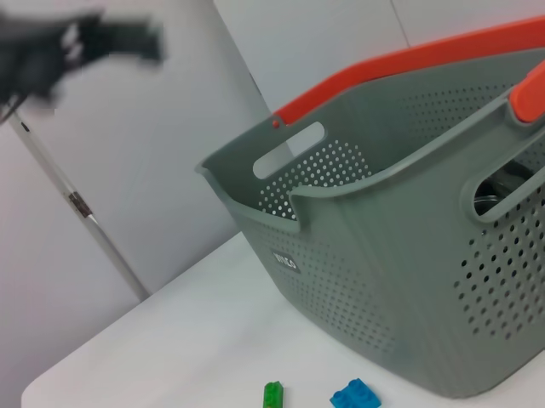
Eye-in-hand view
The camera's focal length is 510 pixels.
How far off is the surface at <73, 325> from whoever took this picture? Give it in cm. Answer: 82.2
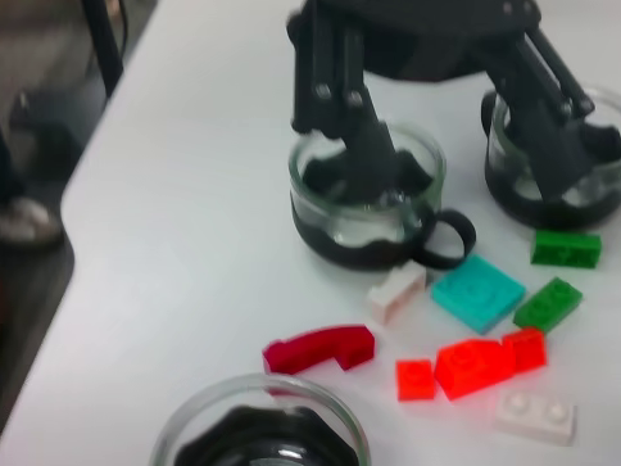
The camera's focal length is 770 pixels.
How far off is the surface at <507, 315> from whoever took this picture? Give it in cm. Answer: 35.6
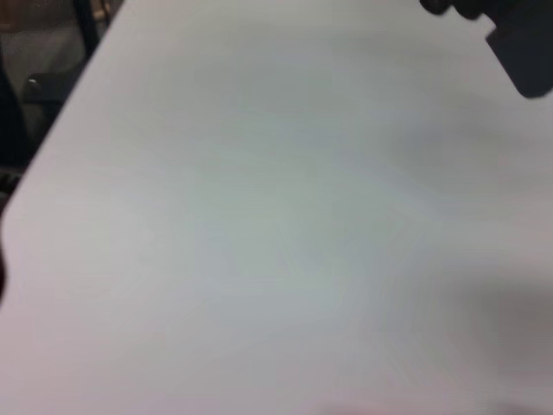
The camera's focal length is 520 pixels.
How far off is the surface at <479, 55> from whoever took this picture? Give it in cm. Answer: 41.7
